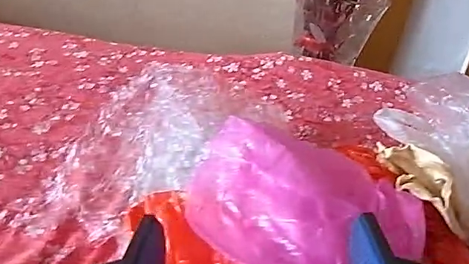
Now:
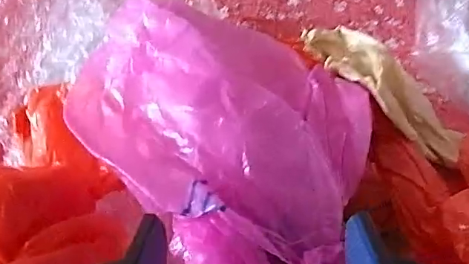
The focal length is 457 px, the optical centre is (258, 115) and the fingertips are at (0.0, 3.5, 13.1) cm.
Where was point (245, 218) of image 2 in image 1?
out of view
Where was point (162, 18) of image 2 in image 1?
[262, 142]
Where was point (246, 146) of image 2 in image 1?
[338, 250]
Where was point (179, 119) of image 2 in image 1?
[286, 228]
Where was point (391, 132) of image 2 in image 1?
[444, 232]
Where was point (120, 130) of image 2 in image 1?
[239, 236]
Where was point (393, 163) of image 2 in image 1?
[444, 257]
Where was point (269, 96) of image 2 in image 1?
[351, 209]
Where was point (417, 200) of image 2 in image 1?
out of view
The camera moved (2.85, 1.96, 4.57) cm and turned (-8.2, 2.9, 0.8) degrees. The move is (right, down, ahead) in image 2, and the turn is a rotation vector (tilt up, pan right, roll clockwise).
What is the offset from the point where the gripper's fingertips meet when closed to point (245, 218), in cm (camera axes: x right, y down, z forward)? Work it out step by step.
Same point in image 1: out of view, so can't triangulate
Estimated depth ≈ 13.3 cm
Right of the camera = (x − centre x) × depth / focal length = (245 − 258) × 13.3 / 457 = -0.4 cm
Down from the camera = (y − centre y) × depth / focal length = (218 − 115) × 13.3 / 457 = 3.0 cm
Offset = (right, down, depth) − fingertips = (-0.4, 3.0, 13.3) − (0.0, 3.5, 13.1) = (-0.4, -0.5, 0.2) cm
Is that point where the fingertips would close? yes
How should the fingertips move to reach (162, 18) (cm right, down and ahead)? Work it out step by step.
Same point in image 1: (262, 142)
Lens distortion: small
With the camera's turn undone = (262, 142) rotated by (8.2, -2.9, -0.8) degrees = (239, 77)
Parallax in x = 239 − 162 = 77 px
Pixels from centre = 239 − 258 = -19 px
Depth = (focal length × move right − pixels from centre × move ahead) / parallax = (457 × 2.85 − (-19) × 4.57) / 77 = (1302.45 − (-86.83)) / 77 = 1389.28 / 77 = 18.0 cm
Right of the camera = (x − centre x) × depth / focal length = (162 − 258) × 18.0 / 457 = -3.8 cm
Down from the camera = (y − centre y) × depth / focal length = (18 − 115) × 18.0 / 457 = -3.8 cm
Offset = (right, down, depth) − fingertips = (-3.8, -3.8, 18.0) − (0.0, 3.5, 13.1) = (-3.8, -7.3, 4.9) cm
Is that point where the fingertips would close? no
